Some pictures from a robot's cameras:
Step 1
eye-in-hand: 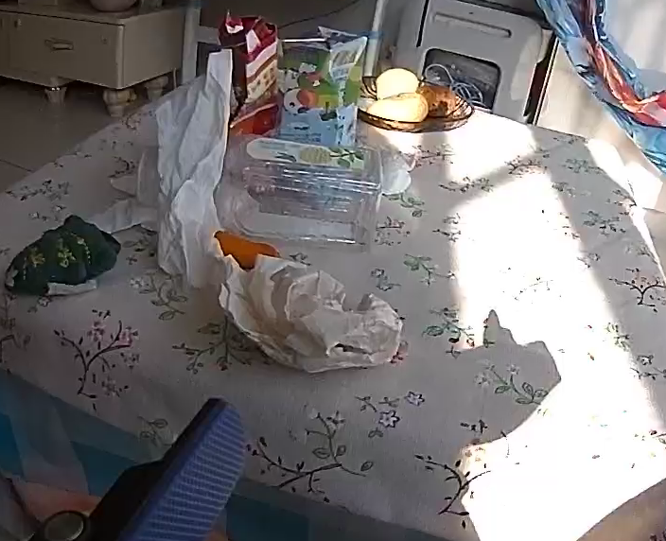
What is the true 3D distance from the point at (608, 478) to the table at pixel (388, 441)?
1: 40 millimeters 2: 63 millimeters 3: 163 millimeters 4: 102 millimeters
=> 4
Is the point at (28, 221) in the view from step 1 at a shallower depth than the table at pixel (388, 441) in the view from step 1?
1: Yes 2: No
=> 2
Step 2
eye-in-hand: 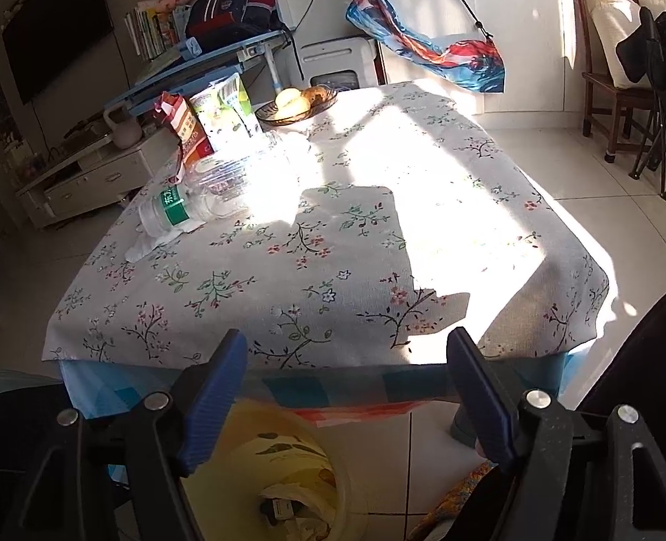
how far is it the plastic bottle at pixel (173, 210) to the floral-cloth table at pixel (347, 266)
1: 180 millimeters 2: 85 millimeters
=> 1
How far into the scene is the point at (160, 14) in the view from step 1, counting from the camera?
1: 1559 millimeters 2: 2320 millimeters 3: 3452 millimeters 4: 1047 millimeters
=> 1
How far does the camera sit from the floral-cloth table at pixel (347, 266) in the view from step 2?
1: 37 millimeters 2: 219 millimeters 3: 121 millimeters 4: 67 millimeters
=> 2
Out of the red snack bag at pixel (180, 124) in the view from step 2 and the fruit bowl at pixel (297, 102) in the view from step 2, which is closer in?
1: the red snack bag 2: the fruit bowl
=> 1
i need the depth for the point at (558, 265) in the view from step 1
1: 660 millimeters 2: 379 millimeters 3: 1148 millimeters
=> 2
